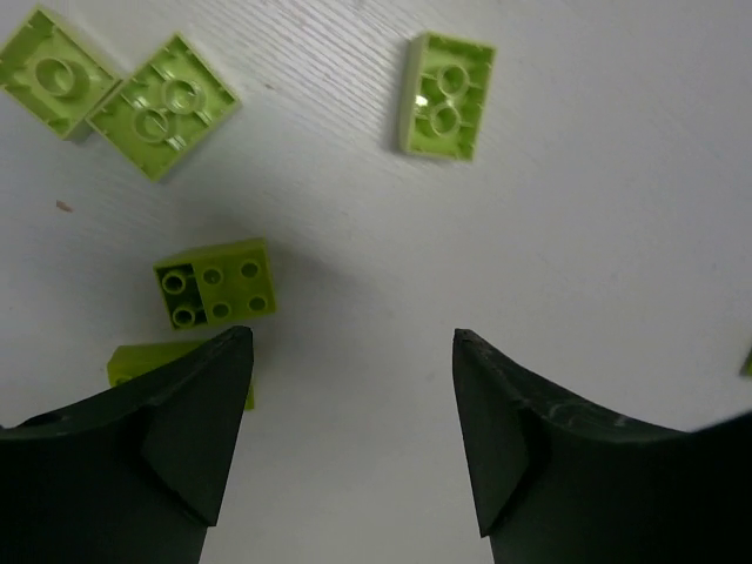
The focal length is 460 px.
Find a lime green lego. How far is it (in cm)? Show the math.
Location: (448, 76)
Edge pixels: (432, 155), (455, 39)
Size in the image = √((455 - 432)² + (155 - 39)²) = 118 px
Physical size ≈ 4.7 cm
Distance = focal length · physical size / size in the image = 460 · 4.7 / 118 = 18.3 cm
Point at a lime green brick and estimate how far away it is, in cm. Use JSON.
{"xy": [132, 361], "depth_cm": 20.9}
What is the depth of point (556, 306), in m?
0.27
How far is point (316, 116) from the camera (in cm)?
20.4
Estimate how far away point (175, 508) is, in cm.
9.4
